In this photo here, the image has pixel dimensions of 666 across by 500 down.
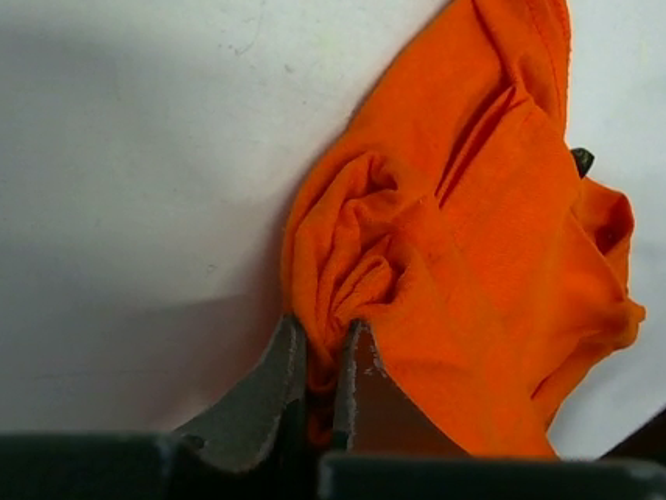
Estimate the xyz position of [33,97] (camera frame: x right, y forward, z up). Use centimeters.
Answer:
(-5.8, 12.0, 2.9)

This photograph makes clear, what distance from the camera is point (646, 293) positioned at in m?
0.41

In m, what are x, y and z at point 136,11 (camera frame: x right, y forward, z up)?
(-0.041, 0.130, 0.050)

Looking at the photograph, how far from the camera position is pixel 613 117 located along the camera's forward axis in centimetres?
30.6

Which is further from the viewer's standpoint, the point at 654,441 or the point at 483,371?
the point at 654,441

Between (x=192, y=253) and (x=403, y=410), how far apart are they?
0.08 meters

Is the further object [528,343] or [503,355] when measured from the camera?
[528,343]

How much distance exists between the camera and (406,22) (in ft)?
0.61

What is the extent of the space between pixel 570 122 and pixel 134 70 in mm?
208

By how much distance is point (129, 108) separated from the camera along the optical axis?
0.13m

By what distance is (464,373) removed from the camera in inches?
7.72

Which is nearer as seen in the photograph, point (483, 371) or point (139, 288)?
point (139, 288)

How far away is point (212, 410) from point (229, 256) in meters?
0.07

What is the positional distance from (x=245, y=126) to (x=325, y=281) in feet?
0.15

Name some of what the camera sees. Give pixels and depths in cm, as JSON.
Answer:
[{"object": "orange t-shirt", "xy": [486, 240], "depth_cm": 21.2}]

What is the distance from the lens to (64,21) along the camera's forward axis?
12.1cm

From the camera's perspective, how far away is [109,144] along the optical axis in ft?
0.43

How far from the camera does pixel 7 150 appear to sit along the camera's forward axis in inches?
4.68
